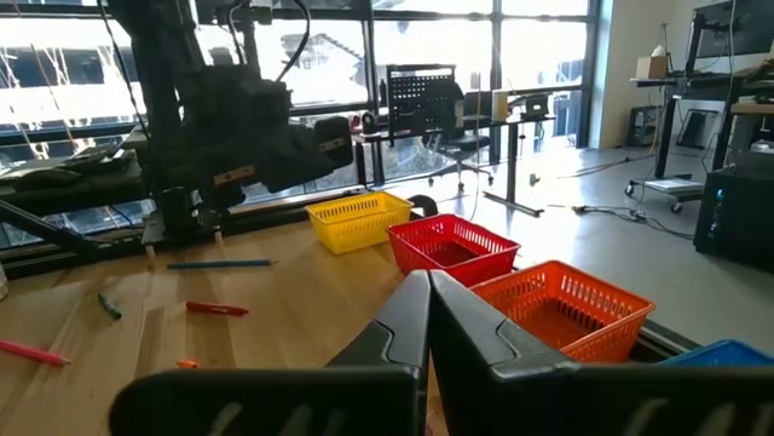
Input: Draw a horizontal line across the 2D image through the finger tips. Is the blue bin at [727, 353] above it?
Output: No.
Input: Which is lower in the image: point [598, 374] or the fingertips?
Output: Point [598, 374] is lower in the image.
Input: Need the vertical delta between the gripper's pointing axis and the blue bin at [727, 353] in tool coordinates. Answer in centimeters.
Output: 14.8 cm down relative to the gripper axis.
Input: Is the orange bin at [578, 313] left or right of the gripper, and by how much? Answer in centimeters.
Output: From here, 17.3 cm right.
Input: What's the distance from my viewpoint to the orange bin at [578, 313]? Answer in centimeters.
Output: Roughly 39.1 cm.
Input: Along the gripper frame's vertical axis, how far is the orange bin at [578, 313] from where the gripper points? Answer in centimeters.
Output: That's 17.0 cm down, gripper frame.
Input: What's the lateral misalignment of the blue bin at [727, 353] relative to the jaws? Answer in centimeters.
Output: Close to 24.8 cm right.
